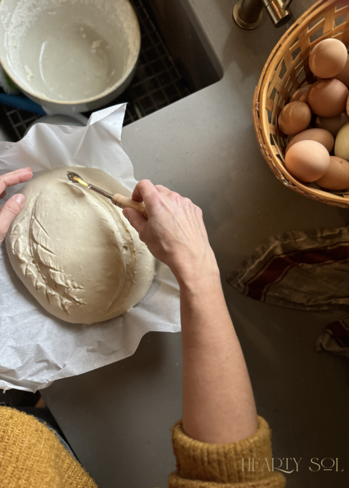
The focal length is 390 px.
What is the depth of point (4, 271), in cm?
57.7
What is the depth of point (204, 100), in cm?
59.1
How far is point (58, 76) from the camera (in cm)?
66.2
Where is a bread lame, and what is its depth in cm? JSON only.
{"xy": [113, 198], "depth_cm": 50.8}
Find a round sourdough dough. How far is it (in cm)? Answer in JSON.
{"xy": [79, 248], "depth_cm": 53.4}
